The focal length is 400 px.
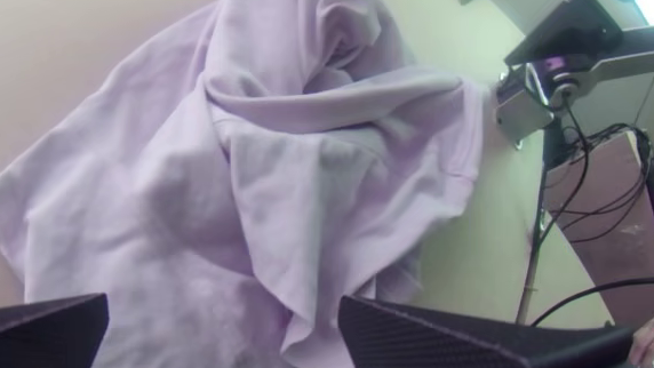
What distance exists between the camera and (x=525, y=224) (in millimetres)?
421

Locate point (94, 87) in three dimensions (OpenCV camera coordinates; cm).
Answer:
(-16.2, -7.3, 24.0)

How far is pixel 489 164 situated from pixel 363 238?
9.48 inches

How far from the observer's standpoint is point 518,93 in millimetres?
435

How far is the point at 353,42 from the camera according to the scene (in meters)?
0.274

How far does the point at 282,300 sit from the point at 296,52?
164 mm

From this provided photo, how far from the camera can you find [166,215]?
0.199 m

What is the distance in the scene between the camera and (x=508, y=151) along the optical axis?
45.1 centimetres

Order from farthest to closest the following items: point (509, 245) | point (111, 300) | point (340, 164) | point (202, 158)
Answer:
point (509, 245)
point (340, 164)
point (202, 158)
point (111, 300)

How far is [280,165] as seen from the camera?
0.705 ft

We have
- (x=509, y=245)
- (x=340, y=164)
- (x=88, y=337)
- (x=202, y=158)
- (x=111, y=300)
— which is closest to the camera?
(x=88, y=337)

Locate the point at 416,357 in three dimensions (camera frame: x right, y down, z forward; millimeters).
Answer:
(20, 35, 76)

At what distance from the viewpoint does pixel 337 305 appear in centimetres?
22.7

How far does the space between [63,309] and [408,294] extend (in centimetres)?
23.3

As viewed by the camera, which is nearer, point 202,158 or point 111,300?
point 111,300

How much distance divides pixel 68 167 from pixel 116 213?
1.88 inches

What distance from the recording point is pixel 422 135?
12.23 inches

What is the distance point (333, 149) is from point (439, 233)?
0.155m

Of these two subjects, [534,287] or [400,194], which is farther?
[534,287]

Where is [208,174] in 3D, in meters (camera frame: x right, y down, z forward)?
(-0.064, -0.006, 0.207)

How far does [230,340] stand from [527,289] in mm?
341

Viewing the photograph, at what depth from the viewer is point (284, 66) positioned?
0.851 feet

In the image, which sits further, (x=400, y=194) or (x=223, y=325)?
(x=400, y=194)
